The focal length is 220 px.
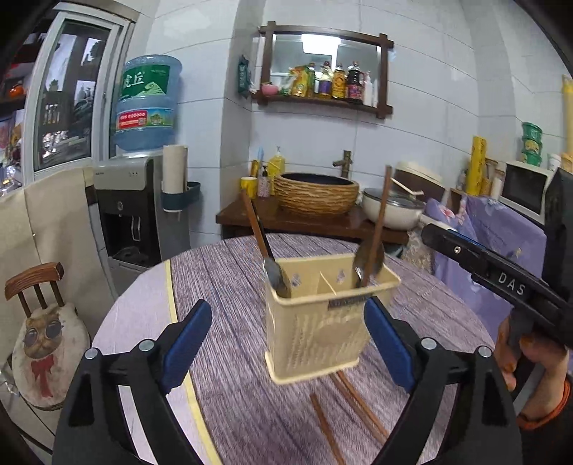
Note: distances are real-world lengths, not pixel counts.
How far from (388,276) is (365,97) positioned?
1.067m

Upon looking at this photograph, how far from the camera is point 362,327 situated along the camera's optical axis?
0.759ft

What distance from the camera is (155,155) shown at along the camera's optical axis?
607mm

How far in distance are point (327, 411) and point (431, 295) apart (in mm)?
382

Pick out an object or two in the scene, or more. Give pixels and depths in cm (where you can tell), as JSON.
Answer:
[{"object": "metal spoon", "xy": [277, 277], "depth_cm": 20.0}, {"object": "cream utensil basket", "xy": [322, 322], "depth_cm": 20.2}, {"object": "side counter", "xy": [304, 222], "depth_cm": 82.7}, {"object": "purple striped tablecloth", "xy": [229, 286], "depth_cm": 42.8}, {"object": "cat cushion", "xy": [43, 343]}, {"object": "wooden chopstick", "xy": [377, 229]}]

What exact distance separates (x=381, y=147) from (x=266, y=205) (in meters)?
0.726

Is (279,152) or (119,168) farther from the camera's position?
(279,152)

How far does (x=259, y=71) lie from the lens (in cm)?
95.4

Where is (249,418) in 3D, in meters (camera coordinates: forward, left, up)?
(0.191, 0.045, -0.208)

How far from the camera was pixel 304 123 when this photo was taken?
1078 millimetres

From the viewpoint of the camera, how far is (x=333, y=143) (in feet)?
3.626

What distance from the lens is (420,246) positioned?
2.615 feet

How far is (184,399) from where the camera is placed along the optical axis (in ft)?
0.643

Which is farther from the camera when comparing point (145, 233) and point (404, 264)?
point (145, 233)

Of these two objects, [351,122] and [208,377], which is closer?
[208,377]

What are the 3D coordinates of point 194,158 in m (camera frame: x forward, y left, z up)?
(0.820, 0.389, 0.342)

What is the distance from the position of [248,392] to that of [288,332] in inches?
4.72

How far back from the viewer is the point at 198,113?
74.1 centimetres
